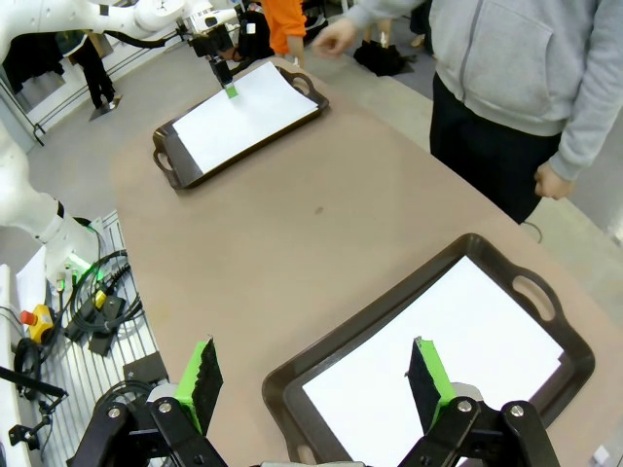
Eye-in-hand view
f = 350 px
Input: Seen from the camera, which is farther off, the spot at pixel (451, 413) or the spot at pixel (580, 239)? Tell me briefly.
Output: The spot at pixel (580, 239) is more distant.
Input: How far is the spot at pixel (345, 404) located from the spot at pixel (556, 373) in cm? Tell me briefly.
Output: Close to 29.6 cm.
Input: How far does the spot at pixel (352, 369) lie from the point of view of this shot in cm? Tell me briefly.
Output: Somewhere near 44.7 cm.
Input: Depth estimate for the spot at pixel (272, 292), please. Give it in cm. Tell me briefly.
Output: Its depth is about 54.0 cm.
